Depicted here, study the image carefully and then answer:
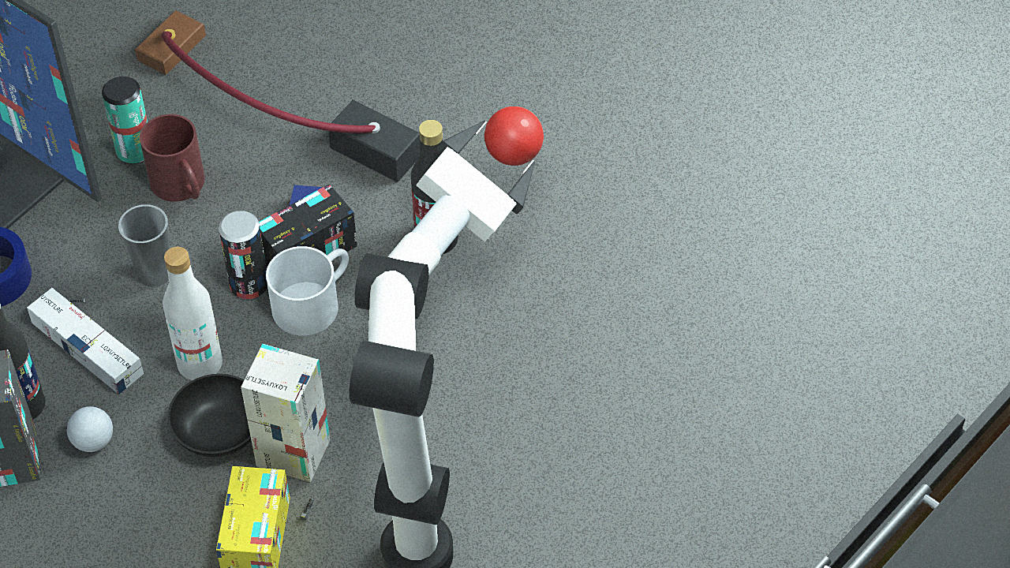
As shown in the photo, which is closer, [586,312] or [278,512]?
[278,512]

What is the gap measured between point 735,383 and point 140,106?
0.906 m

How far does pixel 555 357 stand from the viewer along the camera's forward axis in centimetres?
272.3

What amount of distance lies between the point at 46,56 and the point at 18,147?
286 millimetres

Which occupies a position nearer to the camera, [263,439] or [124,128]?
[263,439]

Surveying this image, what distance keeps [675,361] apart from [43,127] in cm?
88.0

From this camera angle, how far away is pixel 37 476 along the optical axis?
8.553ft

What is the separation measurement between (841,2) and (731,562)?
3.240ft

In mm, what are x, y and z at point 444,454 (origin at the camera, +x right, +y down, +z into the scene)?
(-77, 219, 2634)

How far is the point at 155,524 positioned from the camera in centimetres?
257.5

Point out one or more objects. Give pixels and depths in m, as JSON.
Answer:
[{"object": "cup", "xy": [147, 242], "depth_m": 2.703}, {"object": "ball", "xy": [89, 429], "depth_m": 2.597}]

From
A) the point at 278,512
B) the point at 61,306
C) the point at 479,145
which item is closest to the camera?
the point at 278,512

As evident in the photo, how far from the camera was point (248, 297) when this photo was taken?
9.099 ft

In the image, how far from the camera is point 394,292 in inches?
93.23

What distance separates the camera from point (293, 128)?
296.6 centimetres

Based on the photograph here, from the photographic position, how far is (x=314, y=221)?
2.765 meters

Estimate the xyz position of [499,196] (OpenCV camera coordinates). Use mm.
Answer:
(-6, -109, 2574)

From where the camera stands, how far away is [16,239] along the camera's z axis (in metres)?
2.786
